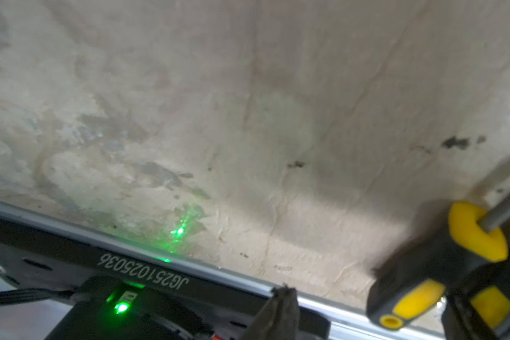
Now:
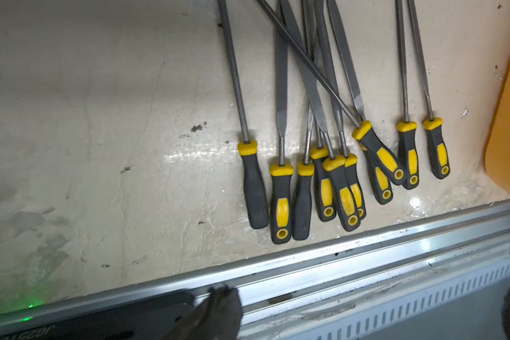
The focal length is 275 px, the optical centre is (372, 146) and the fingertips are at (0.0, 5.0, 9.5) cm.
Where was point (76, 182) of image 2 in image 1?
[224, 154]
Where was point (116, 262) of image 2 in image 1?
[256, 257]
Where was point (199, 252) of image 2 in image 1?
[356, 293]
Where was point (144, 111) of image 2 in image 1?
[362, 76]
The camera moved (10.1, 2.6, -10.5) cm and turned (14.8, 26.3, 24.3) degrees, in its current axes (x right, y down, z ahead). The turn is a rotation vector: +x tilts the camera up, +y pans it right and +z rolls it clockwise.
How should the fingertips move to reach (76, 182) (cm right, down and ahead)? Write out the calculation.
Match in image 1: (224, 154)
Lens distortion: small
Without the rotation = (224, 154) rotated by (-14.8, -26.3, -24.3) degrees = (10, 391)
Disparity in y = 391 - 182 = 209 px
Pixels from centre = 391 - 146 = 245 px
Depth = (focal length · move down - pixels from centre · move ahead) / disparity = (275 · 2.6 - 245 · (-10.5)) / 209 = (715 - (-2572.5)) / 209 = 3287.5 / 209 = 15.7 cm
Right of the camera ≈ -16.9 cm
Down from the camera ≈ 1.9 cm
Offset = (right, down, depth) - fingertips = (-16.9, 1.9, 15.7) - (0.0, 5.0, 9.5) = (-16.9, -3.1, 6.2) cm
If I closed now, would that point be between the fingertips? no
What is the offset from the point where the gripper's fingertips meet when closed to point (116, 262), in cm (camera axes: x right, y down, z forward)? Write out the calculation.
Match in image 1: (256, 257)
Lens distortion: small
Without the rotation = (256, 257) rotated by (-14.8, -26.3, -24.3) degrees = (130, 522)
Disparity in y = 522 - 262 = 260 px
Pixels from centre = 522 - 146 = 376 px
Depth = (focal length · move down - pixels from centre · move ahead) / disparity = (275 · 2.6 - 376 · (-10.5)) / 260 = (715 - (-3948)) / 260 = 4663 / 260 = 17.9 cm
Right of the camera ≈ -16.7 cm
Down from the camera ≈ 7.1 cm
Offset = (right, down, depth) - fingertips = (-16.7, 7.1, 17.9) - (0.0, 5.0, 9.5) = (-16.7, 2.1, 8.4) cm
If I closed now, would that point be between the fingertips? no
